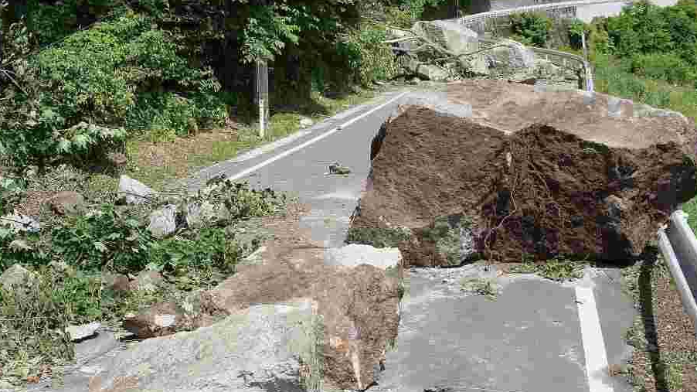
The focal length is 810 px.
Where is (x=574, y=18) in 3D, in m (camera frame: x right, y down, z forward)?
(17.71, -13.94, 63.89)

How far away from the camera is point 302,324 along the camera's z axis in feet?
15.2

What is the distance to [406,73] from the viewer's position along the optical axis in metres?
30.9

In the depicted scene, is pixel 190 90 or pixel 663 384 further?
pixel 190 90

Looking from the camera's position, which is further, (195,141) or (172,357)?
(195,141)

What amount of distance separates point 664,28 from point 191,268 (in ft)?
215

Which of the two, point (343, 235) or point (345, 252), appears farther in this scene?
point (343, 235)

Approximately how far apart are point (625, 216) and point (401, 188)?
2.11 m

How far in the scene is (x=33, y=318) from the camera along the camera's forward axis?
22.0ft

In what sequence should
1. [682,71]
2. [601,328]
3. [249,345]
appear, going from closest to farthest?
[249,345] → [601,328] → [682,71]

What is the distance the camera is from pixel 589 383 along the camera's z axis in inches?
218

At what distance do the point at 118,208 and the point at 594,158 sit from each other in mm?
4955

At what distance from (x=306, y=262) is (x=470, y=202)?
2226 mm

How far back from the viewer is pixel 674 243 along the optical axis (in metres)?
6.90

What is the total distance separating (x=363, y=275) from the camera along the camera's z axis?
6038 millimetres

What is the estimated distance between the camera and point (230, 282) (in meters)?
6.25

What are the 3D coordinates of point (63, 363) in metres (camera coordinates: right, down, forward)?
(-2.23, 1.31, 6.30)

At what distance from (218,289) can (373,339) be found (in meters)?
1.28

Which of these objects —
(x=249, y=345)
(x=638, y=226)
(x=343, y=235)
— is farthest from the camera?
(x=343, y=235)

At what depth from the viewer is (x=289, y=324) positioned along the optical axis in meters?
4.56

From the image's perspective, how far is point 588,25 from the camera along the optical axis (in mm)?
64746

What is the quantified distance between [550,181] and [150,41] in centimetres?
996

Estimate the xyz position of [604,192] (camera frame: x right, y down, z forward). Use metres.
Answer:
(2.41, -0.03, 7.70)
